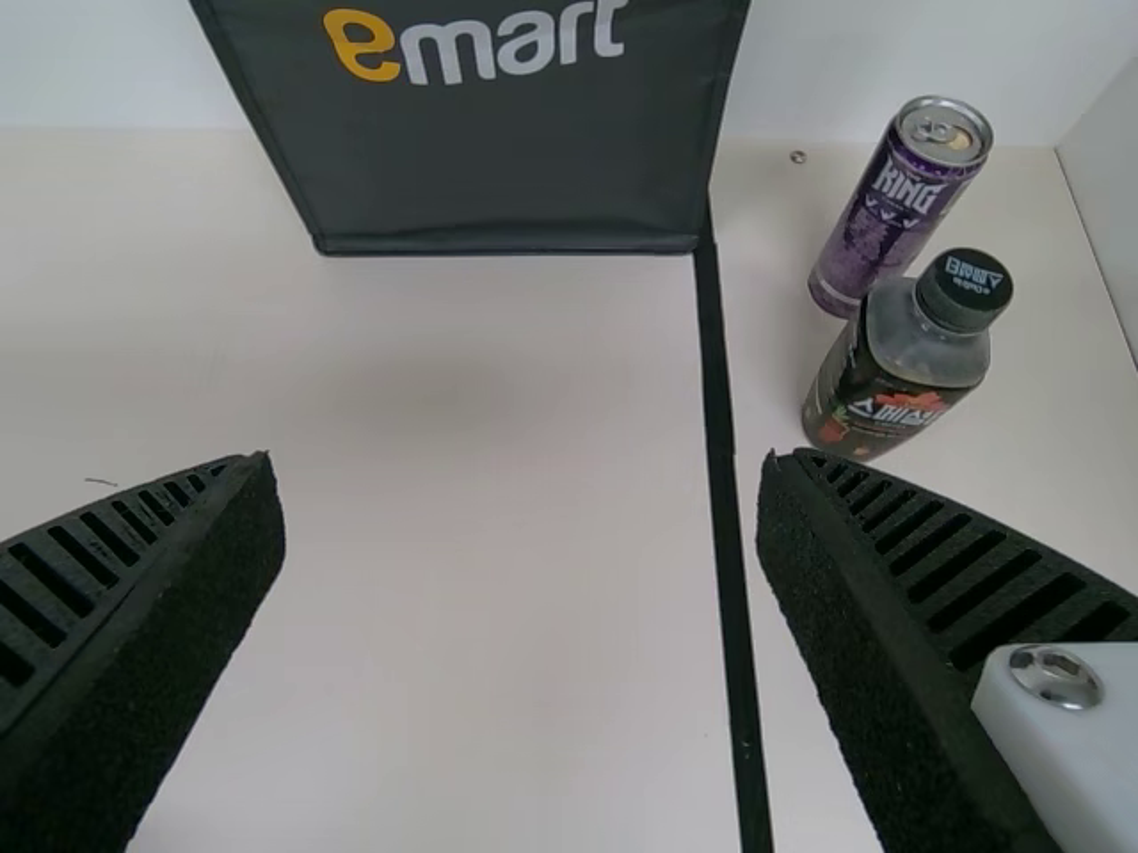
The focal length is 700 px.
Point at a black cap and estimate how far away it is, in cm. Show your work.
Pixel: (966, 285)
Edge pixels: (936, 322), (993, 257)
Span in the image = √((993 − 936)² + (322 − 257)²) = 86 px
True span ≈ 4.1 cm
Distance from the camera = focal length × true span / span in the image = 700 × 4.1 / 86 = 33.4 cm
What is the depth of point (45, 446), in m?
0.46
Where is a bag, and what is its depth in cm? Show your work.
Pixel: (424, 125)
Edge pixels: (255, 127), (717, 127)
Span in the image = 717 − 255 = 462 px
True span ≈ 28.1 cm
Distance from the camera = focal length × true span / span in the image = 700 × 28.1 / 462 = 42.6 cm
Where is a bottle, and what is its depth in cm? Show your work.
Pixel: (911, 354)
Edge pixels: (851, 318), (968, 392)
Span in the image = √((968 − 851)² + (392 − 318)²) = 138 px
True span ≈ 7.2 cm
Distance from the camera = focal length × true span / span in the image = 700 × 7.2 / 138 = 36.5 cm
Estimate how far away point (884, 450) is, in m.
0.45
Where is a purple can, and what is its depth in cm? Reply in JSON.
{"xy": [934, 146], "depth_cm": 38.8}
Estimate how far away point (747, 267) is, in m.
0.54
